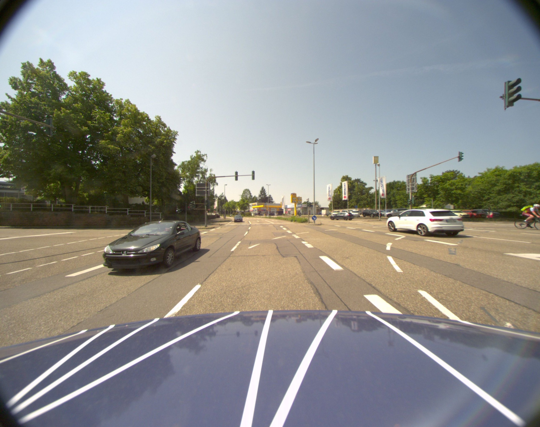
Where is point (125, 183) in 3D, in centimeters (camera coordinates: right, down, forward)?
(-2064, -456, 2685)

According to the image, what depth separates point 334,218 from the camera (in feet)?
117

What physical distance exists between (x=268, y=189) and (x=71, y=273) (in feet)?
178

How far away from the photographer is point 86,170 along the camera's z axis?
85.8 ft

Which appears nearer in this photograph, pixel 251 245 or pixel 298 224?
pixel 251 245

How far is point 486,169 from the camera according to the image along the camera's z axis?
34.7 metres

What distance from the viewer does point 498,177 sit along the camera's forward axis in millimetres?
30063

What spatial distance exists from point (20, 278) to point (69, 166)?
28739 millimetres

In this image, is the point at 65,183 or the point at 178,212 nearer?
the point at 65,183

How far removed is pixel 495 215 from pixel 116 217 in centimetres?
5970

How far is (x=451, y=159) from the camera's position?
1895cm

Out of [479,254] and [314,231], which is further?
[314,231]

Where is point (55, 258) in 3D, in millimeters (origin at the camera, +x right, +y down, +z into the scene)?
(-8761, 1725, 7693)

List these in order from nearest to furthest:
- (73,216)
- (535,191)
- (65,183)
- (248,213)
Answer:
1. (73,216)
2. (65,183)
3. (535,191)
4. (248,213)

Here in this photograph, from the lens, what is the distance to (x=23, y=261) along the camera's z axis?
23.8 ft

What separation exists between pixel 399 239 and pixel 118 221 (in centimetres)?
3100

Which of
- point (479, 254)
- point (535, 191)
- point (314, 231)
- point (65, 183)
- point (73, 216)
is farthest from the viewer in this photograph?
point (535, 191)

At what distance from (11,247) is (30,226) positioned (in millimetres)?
18084

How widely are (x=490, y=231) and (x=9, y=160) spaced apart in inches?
1746

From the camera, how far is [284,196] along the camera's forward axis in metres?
74.3

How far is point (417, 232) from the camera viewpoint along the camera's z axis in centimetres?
1112

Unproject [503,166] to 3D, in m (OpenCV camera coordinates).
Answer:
(39.01, -8.26, 31.87)

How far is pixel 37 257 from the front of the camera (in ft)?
25.6
